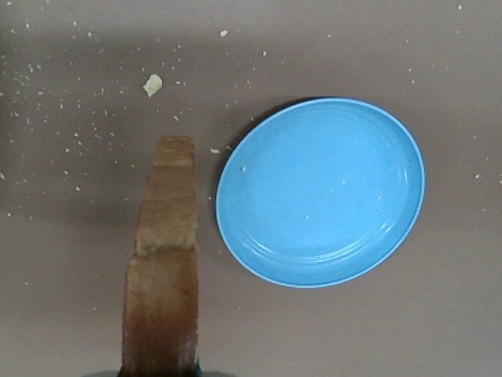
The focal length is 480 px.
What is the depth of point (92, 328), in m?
0.521
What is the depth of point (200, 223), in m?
0.476
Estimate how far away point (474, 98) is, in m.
0.442
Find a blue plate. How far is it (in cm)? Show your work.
Pixel: (322, 187)
Edge pixels: (246, 267), (394, 118)
Span in pixels = √((394 - 246)² + (267 - 118)²) = 210 px
Real span ≈ 19.7 cm
Distance from the camera = focal length × real span / span in pixels = 480 × 19.7 / 210 = 45.0 cm
